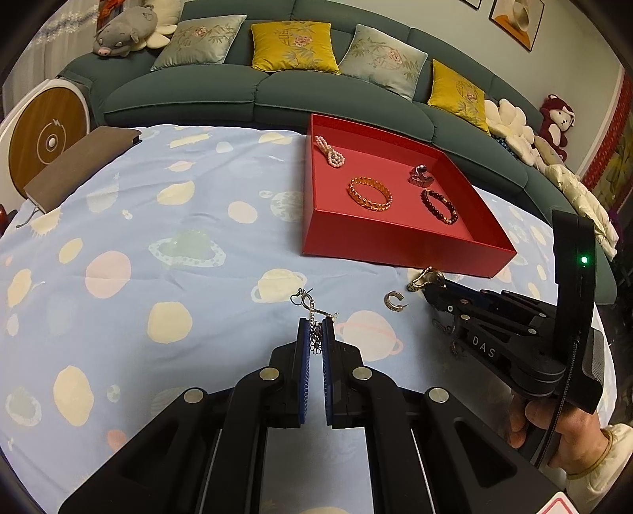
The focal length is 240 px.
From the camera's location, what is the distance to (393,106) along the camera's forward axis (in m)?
0.784

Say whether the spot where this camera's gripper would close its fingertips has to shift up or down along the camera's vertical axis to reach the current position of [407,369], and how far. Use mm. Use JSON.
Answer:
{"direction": "down", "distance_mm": 44}

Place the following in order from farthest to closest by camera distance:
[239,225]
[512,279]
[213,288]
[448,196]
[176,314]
1. [448,196]
2. [512,279]
3. [239,225]
4. [213,288]
5. [176,314]

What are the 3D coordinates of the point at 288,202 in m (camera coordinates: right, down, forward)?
(-0.031, -0.066, 0.249)

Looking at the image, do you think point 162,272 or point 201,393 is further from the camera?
point 162,272

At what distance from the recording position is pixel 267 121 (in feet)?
2.544

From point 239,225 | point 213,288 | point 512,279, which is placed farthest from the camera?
point 512,279

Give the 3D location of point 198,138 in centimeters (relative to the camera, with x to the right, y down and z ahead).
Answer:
(-18.0, -19.2, 30.3)

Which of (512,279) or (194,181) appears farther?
(512,279)

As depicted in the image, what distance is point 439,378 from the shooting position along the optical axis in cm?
16.4

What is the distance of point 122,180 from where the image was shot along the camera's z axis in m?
0.220

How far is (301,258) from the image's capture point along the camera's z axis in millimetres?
209

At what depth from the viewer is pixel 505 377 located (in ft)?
0.320

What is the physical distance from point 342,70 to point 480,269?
4.011 feet

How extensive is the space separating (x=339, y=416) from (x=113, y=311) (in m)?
0.177

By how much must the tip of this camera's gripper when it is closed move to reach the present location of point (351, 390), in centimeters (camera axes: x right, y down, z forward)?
(1.1, 0.6, -5.9)

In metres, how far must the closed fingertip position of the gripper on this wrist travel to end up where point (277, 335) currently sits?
0.044

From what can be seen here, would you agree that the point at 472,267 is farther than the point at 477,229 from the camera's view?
No

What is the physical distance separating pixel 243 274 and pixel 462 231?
286mm

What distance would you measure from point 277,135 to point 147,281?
11.35 inches

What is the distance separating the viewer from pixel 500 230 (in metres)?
0.240

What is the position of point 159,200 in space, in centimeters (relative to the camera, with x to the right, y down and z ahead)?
(-16.7, -6.9, 21.3)

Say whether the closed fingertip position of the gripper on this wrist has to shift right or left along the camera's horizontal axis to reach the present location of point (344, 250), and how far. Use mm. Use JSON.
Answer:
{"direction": "right", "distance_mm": 23}

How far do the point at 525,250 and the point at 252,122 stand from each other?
0.926 m

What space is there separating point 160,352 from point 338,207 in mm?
216

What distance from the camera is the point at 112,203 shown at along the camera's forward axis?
0.645 feet

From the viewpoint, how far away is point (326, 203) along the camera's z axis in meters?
0.260
